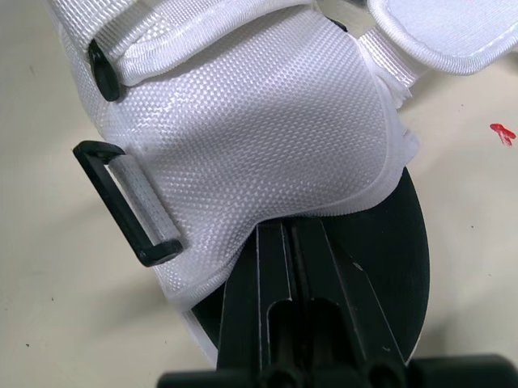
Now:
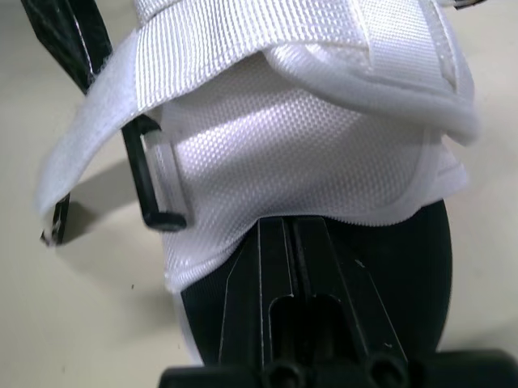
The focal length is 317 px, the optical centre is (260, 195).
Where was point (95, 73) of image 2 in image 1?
moved
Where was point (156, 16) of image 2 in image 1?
out of view
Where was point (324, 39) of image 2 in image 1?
out of view
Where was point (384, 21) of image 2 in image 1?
out of view
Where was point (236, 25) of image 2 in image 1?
out of view
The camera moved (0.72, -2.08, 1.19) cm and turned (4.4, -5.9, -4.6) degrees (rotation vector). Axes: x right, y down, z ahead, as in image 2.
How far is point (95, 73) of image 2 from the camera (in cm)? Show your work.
Same point in image 1: it moved, so can't triangulate
Depth ≈ 7.6 cm
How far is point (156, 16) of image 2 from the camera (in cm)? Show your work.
Same point in image 1: out of view, so can't triangulate
Depth ≈ 7.2 cm
